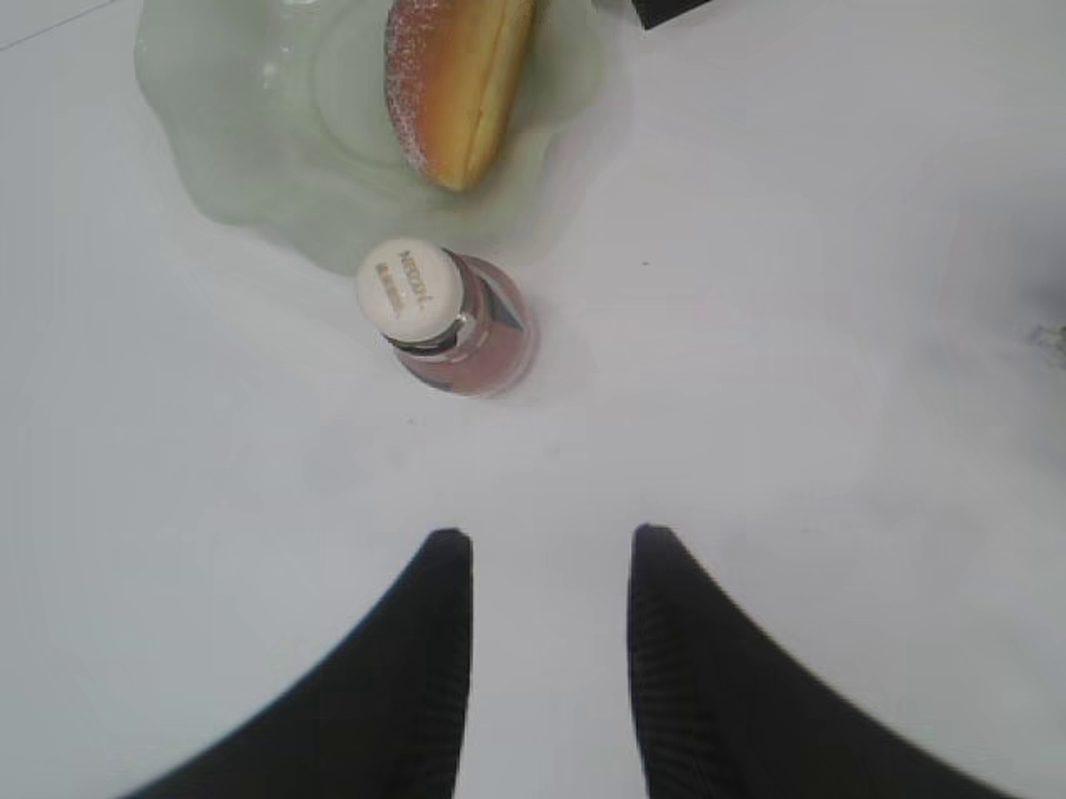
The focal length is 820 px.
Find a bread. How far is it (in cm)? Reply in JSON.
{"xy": [453, 50], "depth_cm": 36.0}
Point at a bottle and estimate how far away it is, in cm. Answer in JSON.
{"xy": [453, 317], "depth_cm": 26.0}
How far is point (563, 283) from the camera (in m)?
0.411
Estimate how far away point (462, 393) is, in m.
0.341
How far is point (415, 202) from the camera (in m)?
0.411
